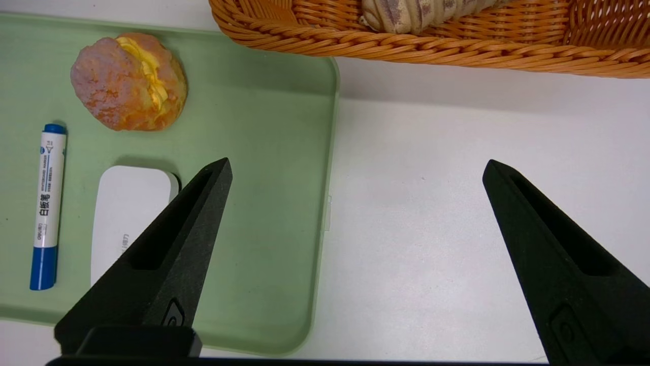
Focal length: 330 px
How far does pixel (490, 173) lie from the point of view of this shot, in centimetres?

approx. 11.3cm

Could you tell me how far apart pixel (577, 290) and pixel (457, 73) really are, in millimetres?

approx. 243mm

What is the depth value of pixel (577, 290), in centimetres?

approx. 7.0cm

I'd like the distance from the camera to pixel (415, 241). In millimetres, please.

approx. 283mm

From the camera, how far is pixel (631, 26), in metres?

approx. 0.217m

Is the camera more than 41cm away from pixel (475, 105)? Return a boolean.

false

